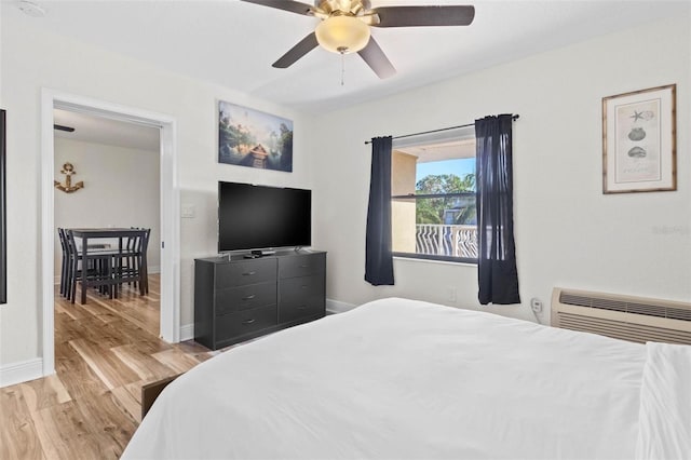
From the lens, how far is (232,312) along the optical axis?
3219 millimetres

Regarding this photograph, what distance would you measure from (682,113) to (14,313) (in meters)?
4.73

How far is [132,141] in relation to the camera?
640 centimetres

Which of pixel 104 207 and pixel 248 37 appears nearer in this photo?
pixel 248 37

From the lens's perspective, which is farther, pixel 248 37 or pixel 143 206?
pixel 143 206

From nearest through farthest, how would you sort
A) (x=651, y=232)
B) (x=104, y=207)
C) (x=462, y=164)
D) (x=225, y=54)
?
(x=651, y=232), (x=225, y=54), (x=462, y=164), (x=104, y=207)

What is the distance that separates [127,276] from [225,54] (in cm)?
386

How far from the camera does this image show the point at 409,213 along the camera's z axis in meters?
3.93

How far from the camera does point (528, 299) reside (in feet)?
9.66

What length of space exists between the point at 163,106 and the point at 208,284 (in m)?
1.68

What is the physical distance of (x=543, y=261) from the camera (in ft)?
9.42

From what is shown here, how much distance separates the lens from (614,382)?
1.12m

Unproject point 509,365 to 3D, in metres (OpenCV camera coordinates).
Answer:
(0.57, 0.47, 1.23)

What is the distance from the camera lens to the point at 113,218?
6.86 m

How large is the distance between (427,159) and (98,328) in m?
3.84

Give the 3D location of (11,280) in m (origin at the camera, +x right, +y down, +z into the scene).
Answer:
(-2.33, 0.35, 2.45)

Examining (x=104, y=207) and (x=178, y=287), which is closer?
(x=178, y=287)

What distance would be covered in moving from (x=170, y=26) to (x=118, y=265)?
398cm

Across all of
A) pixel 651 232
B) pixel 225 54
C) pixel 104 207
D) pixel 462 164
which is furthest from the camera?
pixel 104 207

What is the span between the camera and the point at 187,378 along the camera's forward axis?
1.12 metres

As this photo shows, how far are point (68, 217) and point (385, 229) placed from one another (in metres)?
5.92

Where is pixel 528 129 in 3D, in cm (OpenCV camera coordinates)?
(152, -84, 293)

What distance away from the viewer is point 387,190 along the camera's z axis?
12.4 feet
